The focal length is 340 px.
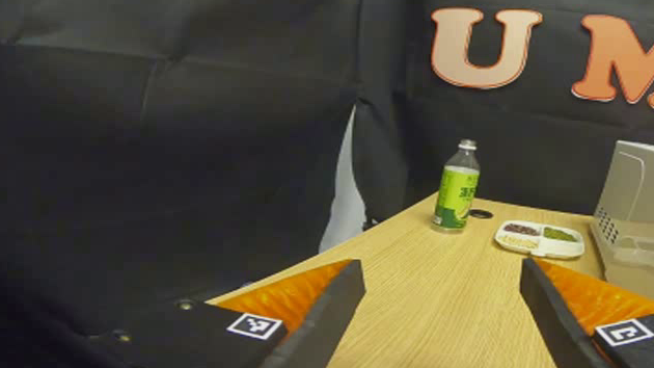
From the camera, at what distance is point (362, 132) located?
1.104 m

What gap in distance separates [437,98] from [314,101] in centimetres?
37.4

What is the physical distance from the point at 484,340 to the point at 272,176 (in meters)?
0.741

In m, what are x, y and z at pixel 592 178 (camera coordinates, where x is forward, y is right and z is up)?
(0.686, 0.701, -0.007)

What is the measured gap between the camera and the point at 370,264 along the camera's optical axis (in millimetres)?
475

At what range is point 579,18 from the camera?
587 mm

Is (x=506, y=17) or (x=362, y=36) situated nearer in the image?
(x=506, y=17)

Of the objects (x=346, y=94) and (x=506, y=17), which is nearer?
(x=506, y=17)

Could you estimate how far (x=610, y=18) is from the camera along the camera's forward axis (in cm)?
51.9

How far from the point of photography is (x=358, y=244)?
0.541 m

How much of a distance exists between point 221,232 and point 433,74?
0.797m

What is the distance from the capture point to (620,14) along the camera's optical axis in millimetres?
503

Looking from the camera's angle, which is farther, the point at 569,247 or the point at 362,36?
the point at 362,36

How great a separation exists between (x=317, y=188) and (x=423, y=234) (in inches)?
21.65

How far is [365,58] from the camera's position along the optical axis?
1.036 m

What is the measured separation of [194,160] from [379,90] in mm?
652

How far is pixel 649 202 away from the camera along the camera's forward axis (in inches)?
10.79

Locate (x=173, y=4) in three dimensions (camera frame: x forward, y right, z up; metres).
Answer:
(0.565, -0.368, 0.391)

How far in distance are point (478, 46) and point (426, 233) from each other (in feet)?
2.108

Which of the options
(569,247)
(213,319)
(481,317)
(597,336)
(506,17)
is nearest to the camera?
(597,336)

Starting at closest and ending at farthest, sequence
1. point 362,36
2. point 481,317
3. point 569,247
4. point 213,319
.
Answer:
point 213,319 → point 481,317 → point 569,247 → point 362,36

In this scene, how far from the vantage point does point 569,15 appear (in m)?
0.604

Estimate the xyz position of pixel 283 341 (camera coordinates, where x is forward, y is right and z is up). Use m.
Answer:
(0.092, -0.017, -0.054)
